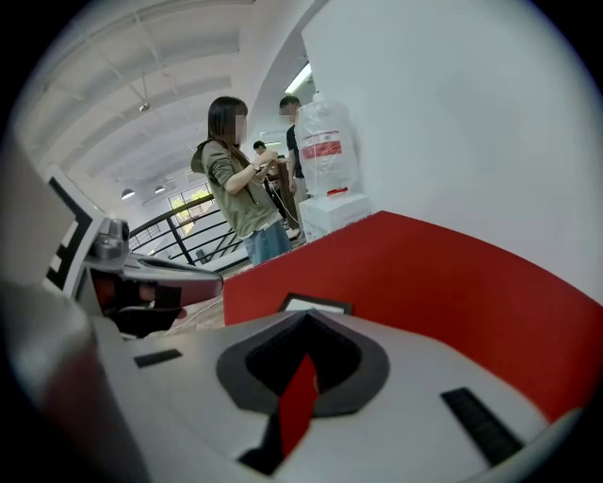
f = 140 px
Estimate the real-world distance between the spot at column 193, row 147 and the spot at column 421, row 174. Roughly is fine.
521 cm.
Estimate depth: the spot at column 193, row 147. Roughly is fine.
313 cm.
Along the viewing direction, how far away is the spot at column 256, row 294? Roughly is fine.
36 cm.
